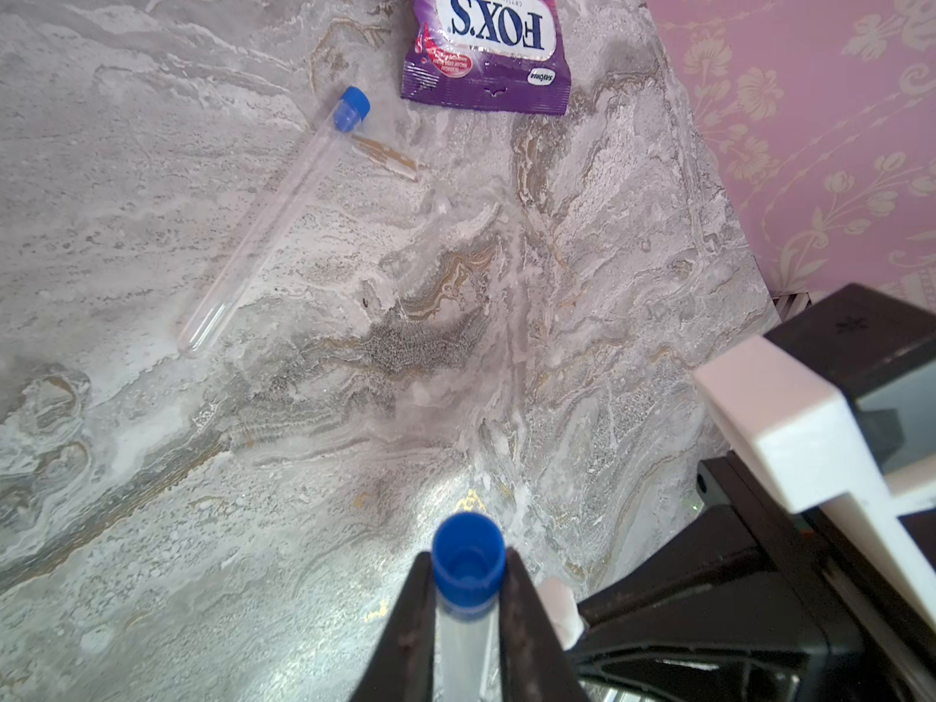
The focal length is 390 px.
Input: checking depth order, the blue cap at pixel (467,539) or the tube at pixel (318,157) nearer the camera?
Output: the blue cap
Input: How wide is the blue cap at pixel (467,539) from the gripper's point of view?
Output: 15 millimeters
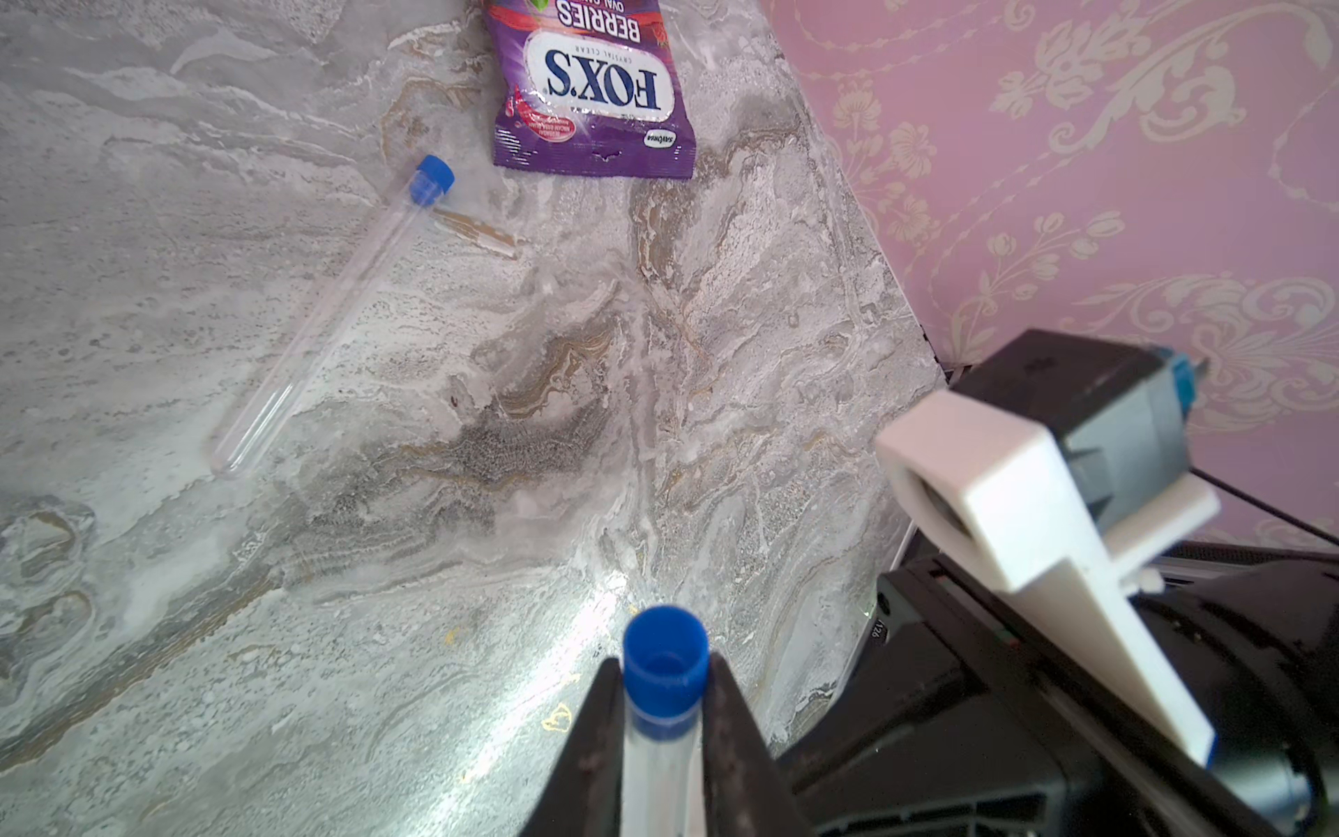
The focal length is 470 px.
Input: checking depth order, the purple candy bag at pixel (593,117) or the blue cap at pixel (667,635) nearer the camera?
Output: the blue cap
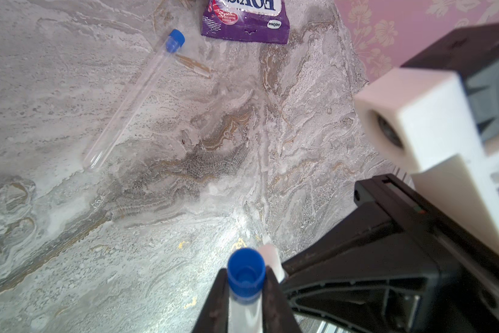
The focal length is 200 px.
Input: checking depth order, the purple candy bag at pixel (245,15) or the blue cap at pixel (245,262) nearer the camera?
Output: the blue cap
